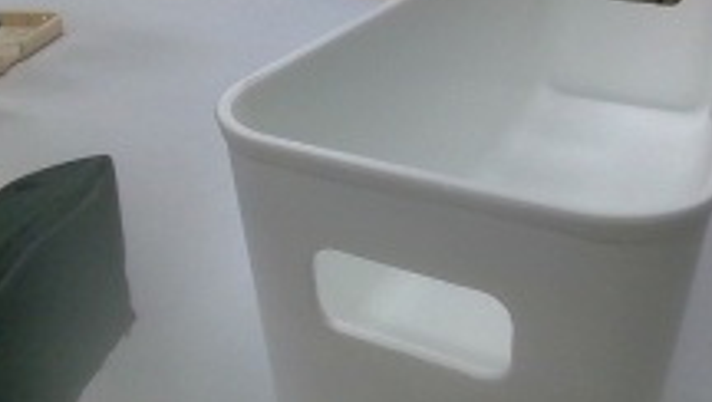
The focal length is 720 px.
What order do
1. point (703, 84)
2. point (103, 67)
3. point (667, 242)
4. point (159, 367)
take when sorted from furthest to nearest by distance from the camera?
point (103, 67)
point (703, 84)
point (159, 367)
point (667, 242)

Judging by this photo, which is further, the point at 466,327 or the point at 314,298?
the point at 466,327

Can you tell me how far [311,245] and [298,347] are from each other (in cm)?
3.3

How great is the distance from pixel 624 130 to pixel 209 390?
0.230 metres

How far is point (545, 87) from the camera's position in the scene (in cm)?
37.4

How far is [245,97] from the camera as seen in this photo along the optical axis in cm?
15.4

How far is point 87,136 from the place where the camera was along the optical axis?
0.356 metres

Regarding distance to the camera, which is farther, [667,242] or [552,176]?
[552,176]

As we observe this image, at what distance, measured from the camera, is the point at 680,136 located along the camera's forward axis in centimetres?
33.3

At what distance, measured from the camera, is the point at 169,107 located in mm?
383

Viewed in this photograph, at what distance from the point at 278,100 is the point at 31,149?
22.6 cm

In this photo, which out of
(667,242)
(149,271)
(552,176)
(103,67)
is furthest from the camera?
(103,67)

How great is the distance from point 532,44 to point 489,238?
0.817 feet

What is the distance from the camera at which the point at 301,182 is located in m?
0.134

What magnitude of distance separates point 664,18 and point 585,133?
7.2 centimetres

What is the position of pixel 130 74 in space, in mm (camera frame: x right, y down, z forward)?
(-132, -75, 425)

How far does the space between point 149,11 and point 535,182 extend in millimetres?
351

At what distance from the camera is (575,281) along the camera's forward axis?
0.383 ft

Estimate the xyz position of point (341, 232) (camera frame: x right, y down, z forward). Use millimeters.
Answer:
(-2, 6, 136)

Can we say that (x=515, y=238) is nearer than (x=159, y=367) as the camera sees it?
Yes

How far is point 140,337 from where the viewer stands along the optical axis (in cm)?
23.7

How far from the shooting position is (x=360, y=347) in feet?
0.505

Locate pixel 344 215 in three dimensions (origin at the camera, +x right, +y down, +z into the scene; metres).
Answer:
(-0.002, 0.002, 0.133)
